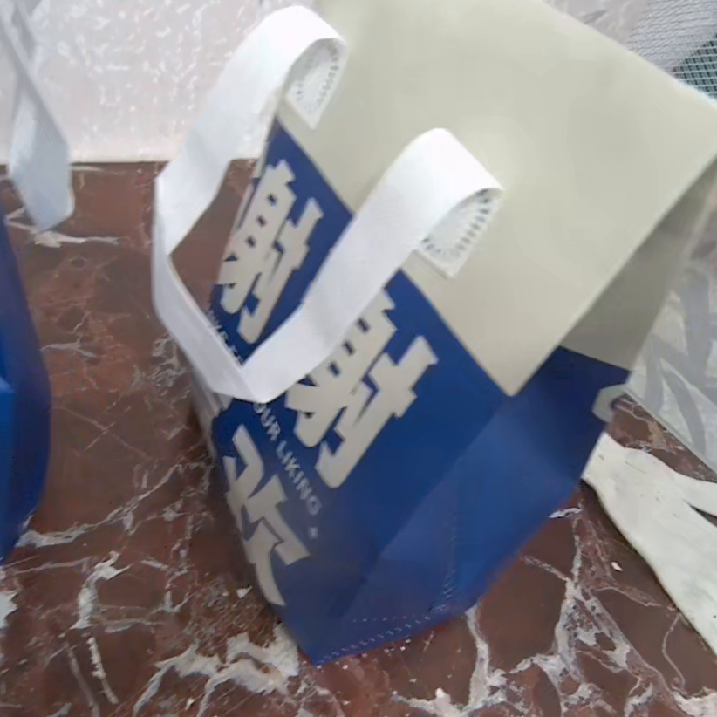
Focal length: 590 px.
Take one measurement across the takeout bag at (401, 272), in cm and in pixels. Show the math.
Real size ≈ 22.6 cm
Edges: (243, 547), (553, 10)
Size in the image = √((553 - 243)² + (547 - 10)²) = 620 px
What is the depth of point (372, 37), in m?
0.204
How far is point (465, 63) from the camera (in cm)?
17.9
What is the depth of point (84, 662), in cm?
27.3
